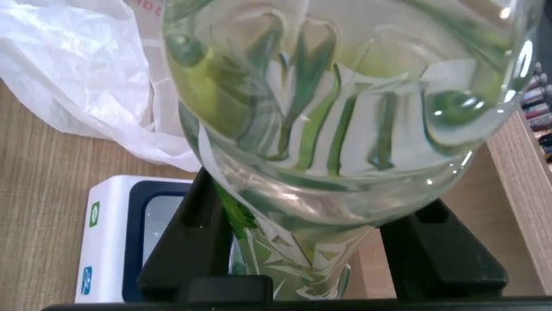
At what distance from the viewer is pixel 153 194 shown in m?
0.210

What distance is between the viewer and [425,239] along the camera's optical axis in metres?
0.074

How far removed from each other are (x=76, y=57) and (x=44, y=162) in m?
0.108

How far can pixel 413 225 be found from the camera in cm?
7.8

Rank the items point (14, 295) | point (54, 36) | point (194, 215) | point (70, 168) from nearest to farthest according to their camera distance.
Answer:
point (194, 215)
point (54, 36)
point (14, 295)
point (70, 168)

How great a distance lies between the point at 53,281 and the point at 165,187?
101 millimetres

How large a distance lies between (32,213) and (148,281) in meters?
0.205

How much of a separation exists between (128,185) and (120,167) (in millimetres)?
62

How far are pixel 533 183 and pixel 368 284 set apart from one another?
0.841 feet

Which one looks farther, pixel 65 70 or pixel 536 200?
pixel 536 200

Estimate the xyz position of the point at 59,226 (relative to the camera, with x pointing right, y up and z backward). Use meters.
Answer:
(-0.163, -0.054, -0.213)

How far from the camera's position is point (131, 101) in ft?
0.600

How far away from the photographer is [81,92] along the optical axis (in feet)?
0.564

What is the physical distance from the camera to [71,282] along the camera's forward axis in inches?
8.16

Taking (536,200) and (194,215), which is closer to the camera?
(194,215)

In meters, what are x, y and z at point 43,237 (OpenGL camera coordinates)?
(-0.169, -0.060, -0.206)

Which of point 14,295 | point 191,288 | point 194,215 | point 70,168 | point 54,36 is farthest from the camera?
point 70,168

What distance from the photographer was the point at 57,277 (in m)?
0.204

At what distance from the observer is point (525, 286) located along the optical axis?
21.5 cm

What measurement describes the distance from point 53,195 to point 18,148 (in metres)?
0.043

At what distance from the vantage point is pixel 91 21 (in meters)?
0.162

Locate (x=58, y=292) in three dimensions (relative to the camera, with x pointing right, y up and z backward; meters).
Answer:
(-0.155, -0.098, -0.201)

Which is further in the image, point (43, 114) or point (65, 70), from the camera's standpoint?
point (43, 114)
